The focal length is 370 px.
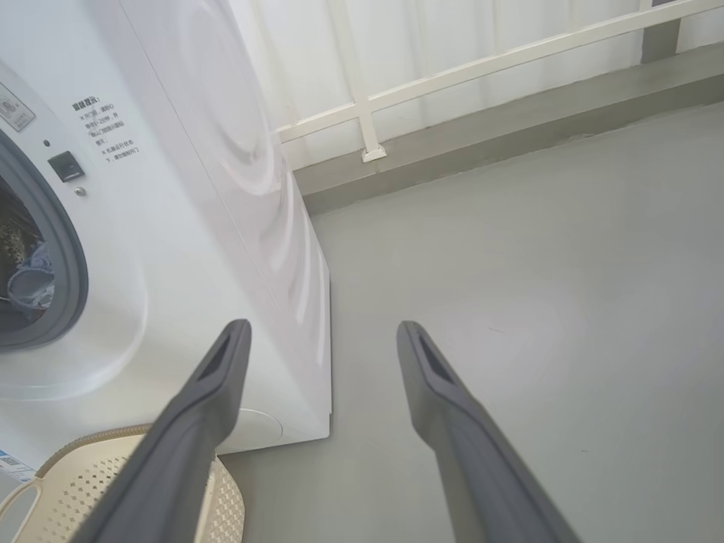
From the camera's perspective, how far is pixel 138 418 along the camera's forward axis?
0.462 meters

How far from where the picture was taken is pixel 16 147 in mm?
277

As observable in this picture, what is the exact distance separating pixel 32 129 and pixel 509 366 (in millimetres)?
634

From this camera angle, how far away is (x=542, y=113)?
1.145m

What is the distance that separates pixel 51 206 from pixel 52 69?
0.128 meters

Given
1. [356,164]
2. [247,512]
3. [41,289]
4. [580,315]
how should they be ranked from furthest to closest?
[356,164], [580,315], [247,512], [41,289]

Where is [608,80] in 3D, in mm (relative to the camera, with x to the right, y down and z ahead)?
(725, -566, 1216)

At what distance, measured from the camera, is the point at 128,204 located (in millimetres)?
294

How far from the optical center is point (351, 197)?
1.167 m

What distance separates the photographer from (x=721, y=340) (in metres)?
0.535

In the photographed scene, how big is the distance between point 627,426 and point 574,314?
19.9cm

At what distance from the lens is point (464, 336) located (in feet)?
2.129

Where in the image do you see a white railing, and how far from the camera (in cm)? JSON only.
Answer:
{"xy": [511, 56], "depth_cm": 113.8}

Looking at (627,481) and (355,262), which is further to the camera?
(355,262)

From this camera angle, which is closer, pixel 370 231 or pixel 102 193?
pixel 102 193

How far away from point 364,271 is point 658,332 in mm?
529

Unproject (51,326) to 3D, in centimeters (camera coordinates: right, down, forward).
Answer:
(-36.4, 6.2, 38.3)

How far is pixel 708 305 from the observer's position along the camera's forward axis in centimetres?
58.6
